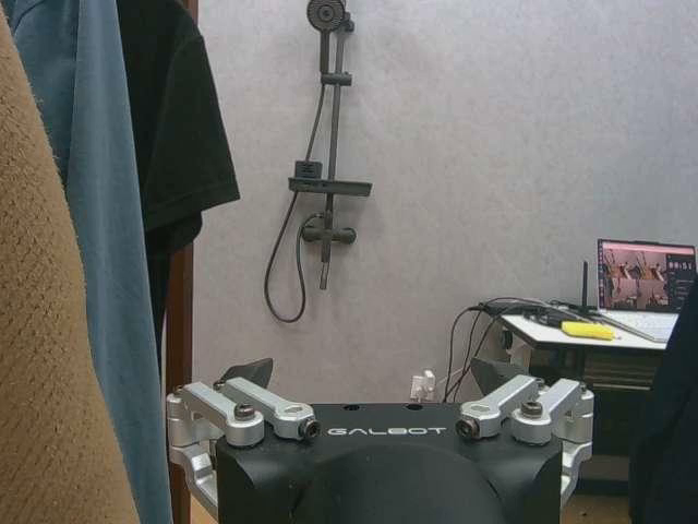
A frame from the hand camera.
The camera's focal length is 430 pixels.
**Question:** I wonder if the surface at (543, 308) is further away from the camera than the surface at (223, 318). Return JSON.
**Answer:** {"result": false}

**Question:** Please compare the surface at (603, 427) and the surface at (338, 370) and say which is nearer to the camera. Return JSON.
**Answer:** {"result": "surface at (603, 427)"}

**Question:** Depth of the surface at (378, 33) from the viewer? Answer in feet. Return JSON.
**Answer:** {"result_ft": 4.8}

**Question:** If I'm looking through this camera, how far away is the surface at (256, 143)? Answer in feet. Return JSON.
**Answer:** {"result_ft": 5.0}

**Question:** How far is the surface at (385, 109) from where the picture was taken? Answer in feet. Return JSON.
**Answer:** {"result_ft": 4.9}

